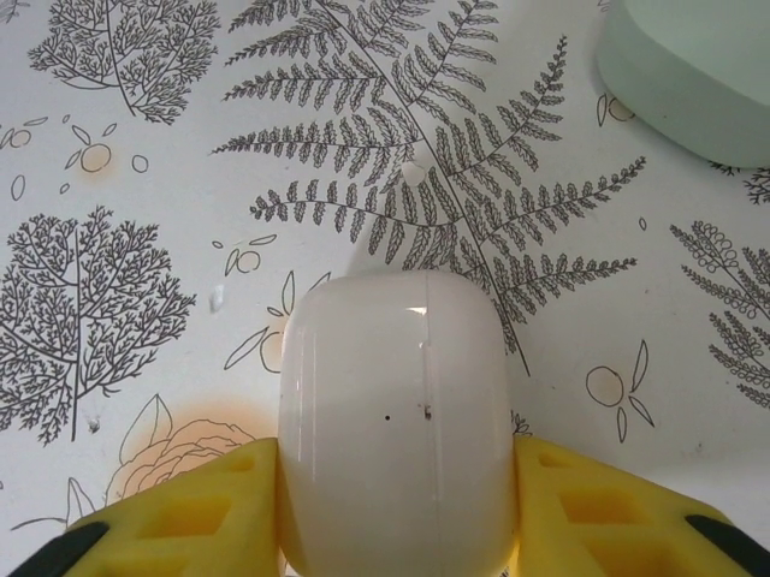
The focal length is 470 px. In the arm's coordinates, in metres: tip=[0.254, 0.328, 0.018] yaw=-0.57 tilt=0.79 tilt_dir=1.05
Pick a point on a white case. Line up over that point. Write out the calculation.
White case: pixel (391, 409)
Where the gripper would land: (394, 467)
Offset right in the picture ≈ 0.000 m
Offset up in the picture ≈ 0.009 m
Picture right, in the arm's axes = (cos(yaw), sin(yaw)) = (cos(-0.57), sin(-0.57)) = (0.842, -0.540)
Picture up, in the arm's axes = (-sin(yaw), cos(yaw)) = (0.540, 0.842)
Move = offset right · picture right + offset up · picture up = 0.000 · (0.842, -0.540) + 0.009 · (0.540, 0.842) = (0.005, 0.008) m
New position = tip + move = (0.254, 0.328) + (0.005, 0.008) = (0.259, 0.336) m
Length of the move = √(0.005² + 0.008²) = 0.009 m
Lined up to begin with (within 0.02 m)? 0.009 < 0.02, so yes
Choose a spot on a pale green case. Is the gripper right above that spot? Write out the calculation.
Pale green case: pixel (692, 73)
Where the gripper would land: (394, 467)
Offset right in the picture ≈ 0.066 m
Offset up in the picture ≈ 0.077 m
Picture right, in the arm's axes = (cos(yaw), sin(yaw)) = (cos(-0.57), sin(-0.57)) = (0.842, -0.540)
Picture up, in the arm's axes = (-sin(yaw), cos(yaw)) = (0.540, 0.842)
Move = offset right · picture right + offset up · picture up = 0.066 · (0.842, -0.540) + 0.077 · (0.540, 0.842) = (0.097, 0.029) m
New position = tip + move = (0.254, 0.328) + (0.097, 0.029) = (0.351, 0.357) m
Length of the move = √(0.097² + 0.029²) = 0.101 m
Lined up (within 0.02 m)? 0.101 ≥ 0.02, so no
